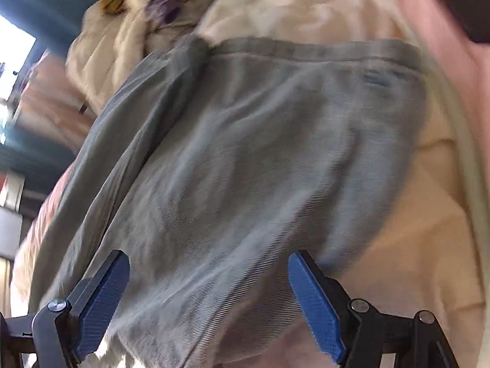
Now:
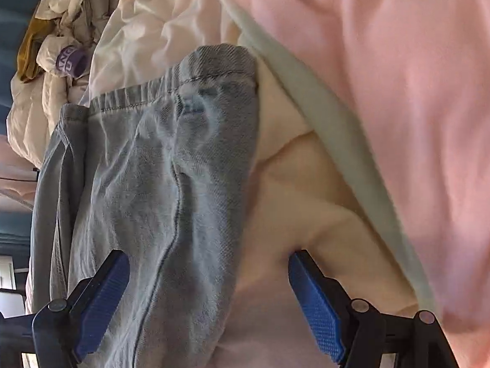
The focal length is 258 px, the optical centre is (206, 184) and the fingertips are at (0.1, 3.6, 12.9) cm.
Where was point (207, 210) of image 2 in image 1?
[376, 166]
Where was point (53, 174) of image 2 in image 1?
[141, 99]
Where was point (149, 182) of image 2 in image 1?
[297, 130]
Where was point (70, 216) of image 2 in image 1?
[151, 146]
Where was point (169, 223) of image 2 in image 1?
[309, 173]
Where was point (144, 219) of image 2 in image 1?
[273, 164]
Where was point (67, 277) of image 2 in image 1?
[116, 208]
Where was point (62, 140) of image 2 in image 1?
[166, 68]
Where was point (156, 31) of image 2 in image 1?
[303, 7]
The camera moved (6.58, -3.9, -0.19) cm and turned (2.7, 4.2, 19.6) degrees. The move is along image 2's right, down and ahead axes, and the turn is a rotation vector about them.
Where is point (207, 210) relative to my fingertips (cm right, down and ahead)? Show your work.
Same point in image 1: (376, 166)
Lens distortion: too large to triangulate
Estimated depth ≈ 11.1 cm
Right of the camera = (x - centre x) × depth / focal length = (207 - 206) × 11.1 / 258 = 0.0 cm
Down from the camera = (y - centre y) × depth / focal length = (210 - 184) × 11.1 / 258 = 1.1 cm
From the fingertips = (right, down, depth) - fingertips = (0.0, 1.1, 11.1) - (0.1, 3.6, 12.9) = (-0.1, -2.5, -1.8) cm
Is that point where the fingertips would close? no
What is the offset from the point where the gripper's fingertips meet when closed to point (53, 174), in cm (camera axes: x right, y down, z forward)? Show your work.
Same point in image 1: (141, 99)
Lens distortion: too large to triangulate
Estimated depth ≈ 27.0 cm
Right of the camera ≈ -18.4 cm
Down from the camera ≈ -1.2 cm
From the fingertips = (right, down, depth) - fingertips = (-18.4, -1.2, 27.0) - (0.1, 3.6, 12.9) = (-18.5, -4.8, 14.1) cm
Is that point where the fingertips would close? no
